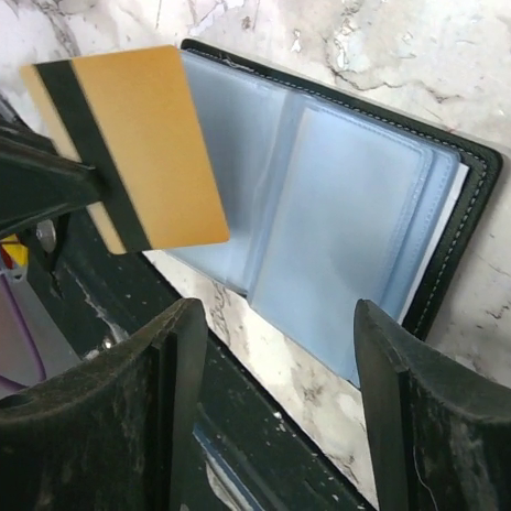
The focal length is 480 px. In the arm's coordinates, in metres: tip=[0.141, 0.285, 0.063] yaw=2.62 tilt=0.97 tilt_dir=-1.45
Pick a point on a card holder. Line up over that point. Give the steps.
Card holder: pixel (341, 185)
Where the gripper would land: (352, 286)
Error right in the picture ≈ -0.004 m
Error up in the picture ≈ 0.038 m
Picture right, in the arm's axes = (cos(yaw), sin(yaw)) = (cos(2.62), sin(2.62)) = (-0.867, 0.498)
Picture up, in the arm's axes = (-sin(yaw), cos(yaw)) = (-0.498, -0.867)
Move = error right × picture right + error up × picture up = -0.004 × (-0.867, 0.498) + 0.038 × (-0.498, -0.867) = (-0.015, -0.035) m
Goal = tip + move = (0.141, 0.285) + (-0.015, -0.035) = (0.126, 0.250) m
Length of the move = √((-0.015)² + (-0.035)²) = 0.038 m
Lined up to begin with (within 0.02 m)? 0.038 ≥ 0.02, so no
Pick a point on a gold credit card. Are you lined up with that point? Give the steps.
Gold credit card: pixel (111, 98)
Where the gripper would land: (352, 286)
Error right in the picture ≈ -0.058 m
Error up in the picture ≈ 0.069 m
Picture right, in the arm's axes = (cos(yaw), sin(yaw)) = (cos(2.62), sin(2.62)) = (-0.867, 0.498)
Picture up, in the arm's axes = (-sin(yaw), cos(yaw)) = (-0.498, -0.867)
Move = error right × picture right + error up × picture up = -0.058 × (-0.867, 0.498) + 0.069 × (-0.498, -0.867) = (0.016, -0.089) m
Goal = tip + move = (0.141, 0.285) + (0.016, -0.089) = (0.157, 0.196) m
Length of the move = √(0.016² + (-0.089)²) = 0.090 m
Lined up (within 0.02 m)? 0.090 ≥ 0.02, so no
